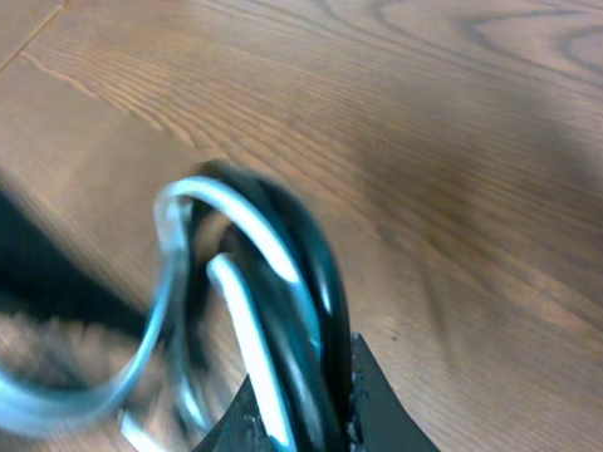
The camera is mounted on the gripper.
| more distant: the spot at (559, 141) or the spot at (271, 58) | the spot at (271, 58) |
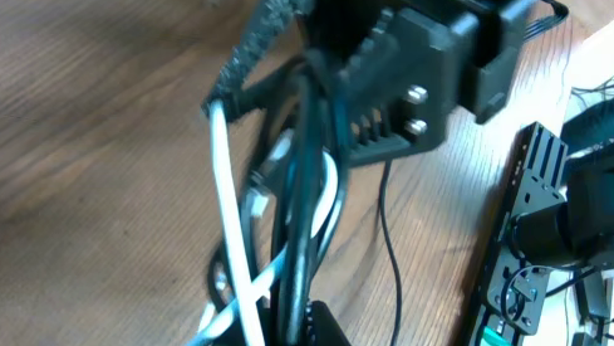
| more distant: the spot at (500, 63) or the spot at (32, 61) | the spot at (32, 61) |
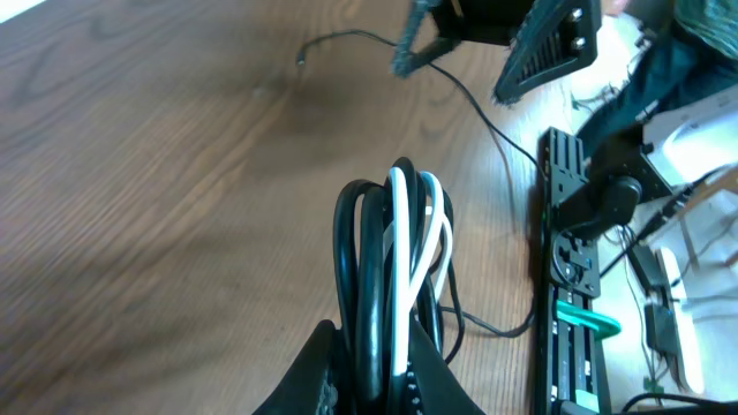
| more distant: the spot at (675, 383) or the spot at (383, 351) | the spot at (675, 383) |
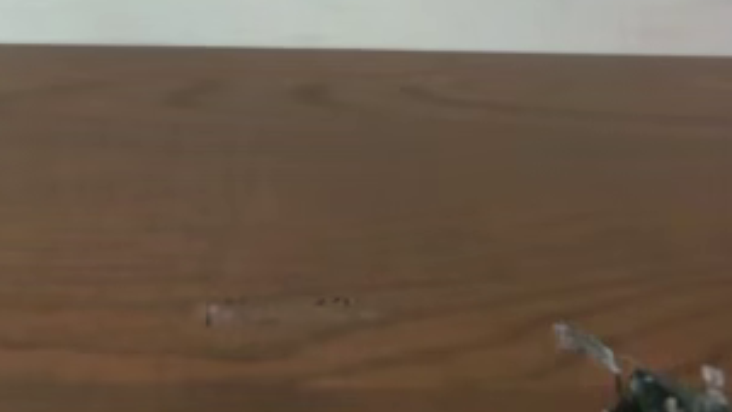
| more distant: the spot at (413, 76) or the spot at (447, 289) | the spot at (413, 76) |
